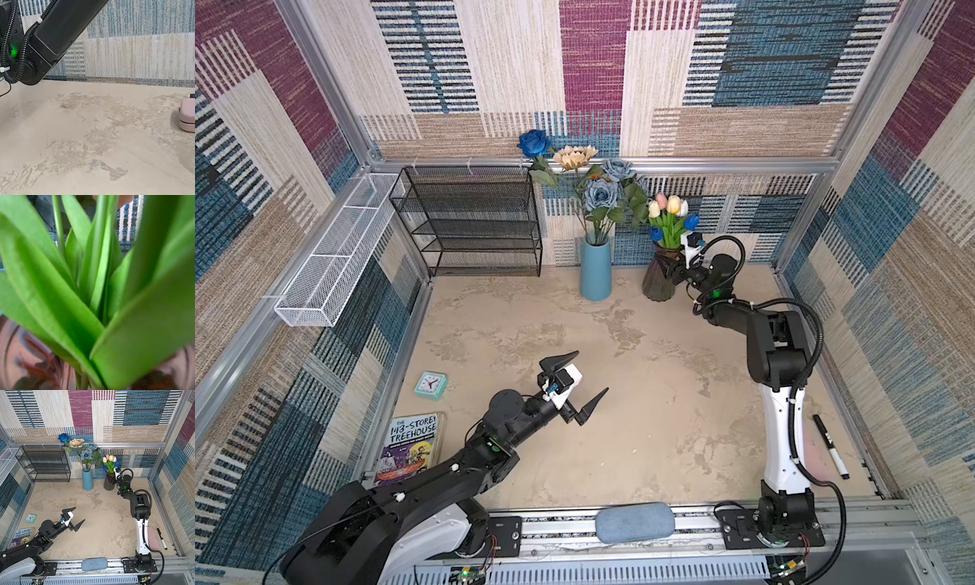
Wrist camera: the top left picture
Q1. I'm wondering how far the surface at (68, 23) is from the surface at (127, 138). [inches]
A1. ~9.5 inches

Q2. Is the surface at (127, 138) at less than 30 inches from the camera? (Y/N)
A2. Y

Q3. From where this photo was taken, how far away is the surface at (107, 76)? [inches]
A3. ~31.7 inches

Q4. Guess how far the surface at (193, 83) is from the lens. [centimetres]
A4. ~74.8 centimetres

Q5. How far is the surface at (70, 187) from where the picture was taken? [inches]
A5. ~16.1 inches

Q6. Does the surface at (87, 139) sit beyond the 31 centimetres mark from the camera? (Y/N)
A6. Y

